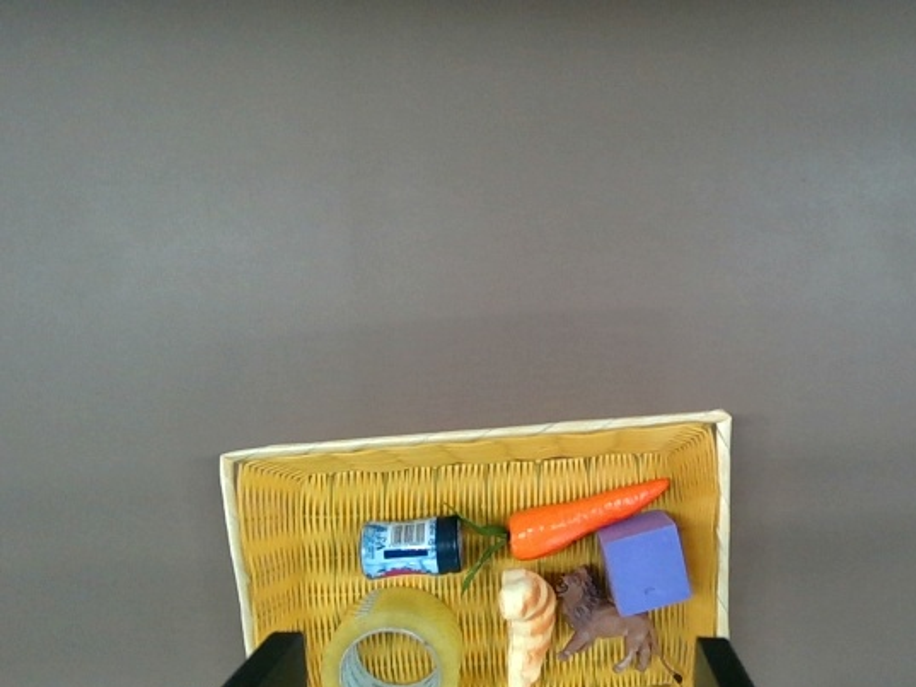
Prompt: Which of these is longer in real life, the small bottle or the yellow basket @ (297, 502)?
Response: the yellow basket

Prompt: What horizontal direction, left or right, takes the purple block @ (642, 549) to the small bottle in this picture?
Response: left

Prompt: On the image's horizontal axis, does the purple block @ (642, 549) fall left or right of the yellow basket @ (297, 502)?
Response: right

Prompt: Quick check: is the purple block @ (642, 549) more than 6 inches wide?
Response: no

